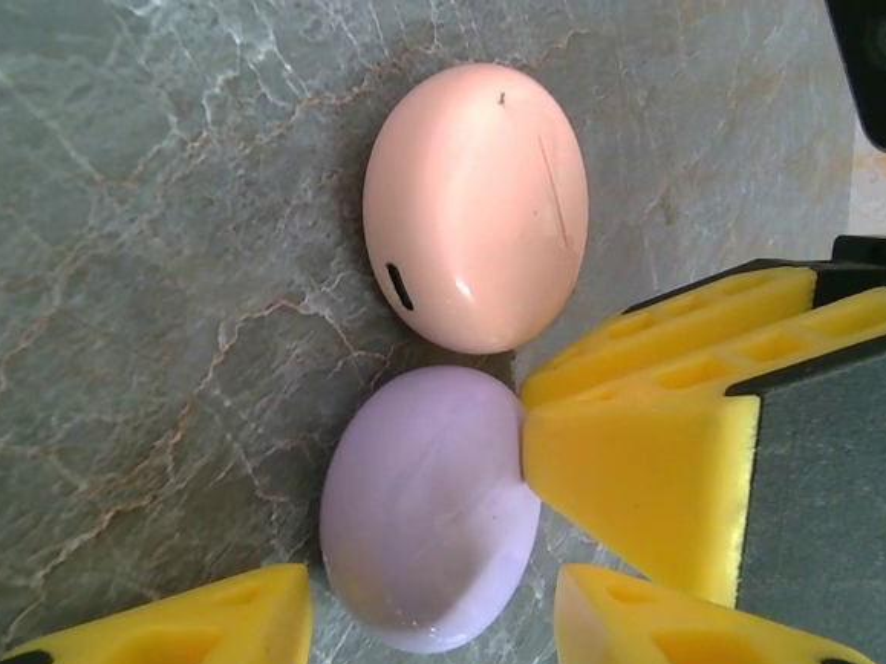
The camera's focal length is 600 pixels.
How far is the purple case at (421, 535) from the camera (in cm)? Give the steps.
Actual size: about 4.7 cm
Endpoints: (389, 644), (472, 369)
Size in the image = sqrt((472 - 389)^2 + (644 - 369)^2) = 287 px
Depth = focal length * actual size / size in the image = 600 * 4.7 / 287 = 9.8 cm
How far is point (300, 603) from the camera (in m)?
0.086
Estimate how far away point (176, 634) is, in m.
0.069
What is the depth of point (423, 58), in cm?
10.8
